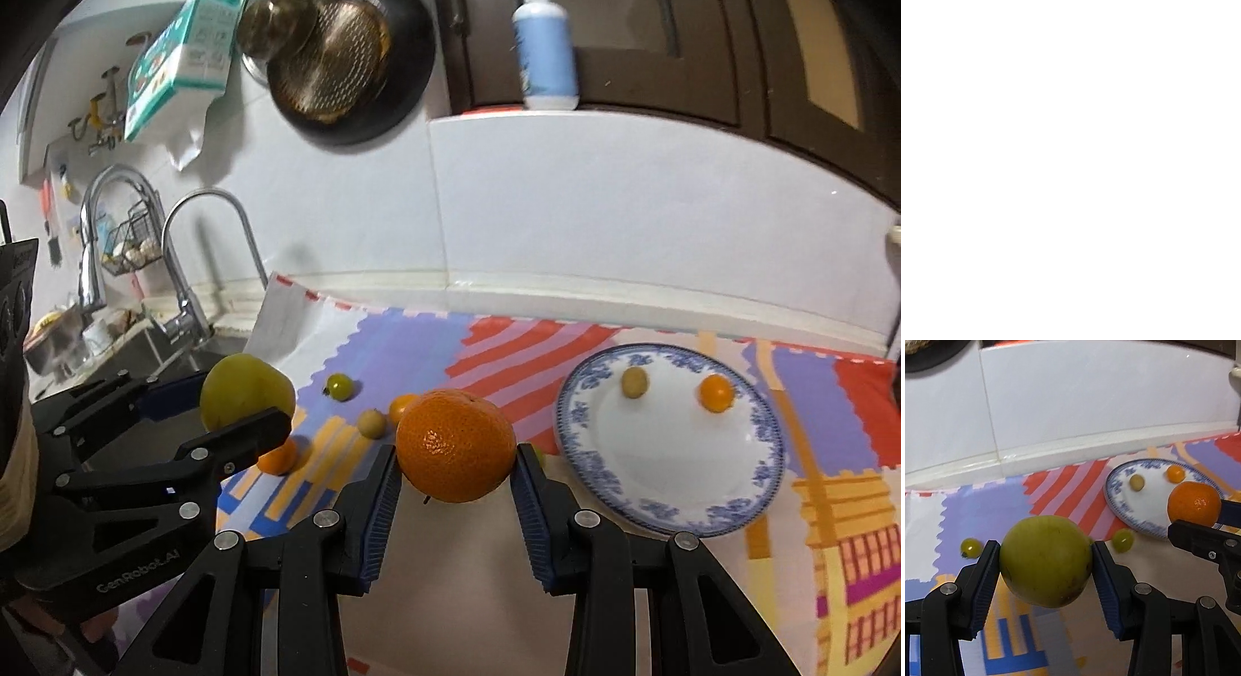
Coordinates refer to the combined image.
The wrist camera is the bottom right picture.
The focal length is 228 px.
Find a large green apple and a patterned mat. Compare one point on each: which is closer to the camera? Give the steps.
Large green apple: pixel (1046, 569), depth ≈ 9.6 cm
Patterned mat: pixel (989, 503), depth ≈ 37.7 cm
Depths: 9.6 < 37.7
Closer: large green apple
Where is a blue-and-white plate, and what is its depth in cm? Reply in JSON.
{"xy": [1113, 495], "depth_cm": 34.7}
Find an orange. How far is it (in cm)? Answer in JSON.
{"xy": [1194, 501], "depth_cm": 11.9}
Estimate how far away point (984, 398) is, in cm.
34.9
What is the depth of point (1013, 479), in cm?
42.0
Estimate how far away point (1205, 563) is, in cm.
22.9
